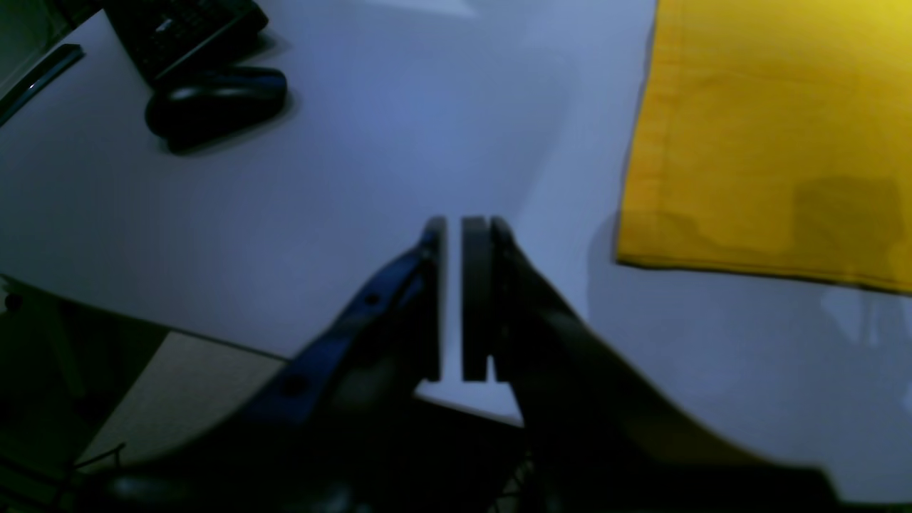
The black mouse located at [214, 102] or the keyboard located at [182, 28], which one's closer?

black mouse

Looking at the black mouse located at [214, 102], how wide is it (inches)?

2.1

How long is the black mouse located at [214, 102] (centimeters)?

11.3

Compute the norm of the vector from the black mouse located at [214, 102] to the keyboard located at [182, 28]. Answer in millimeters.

165

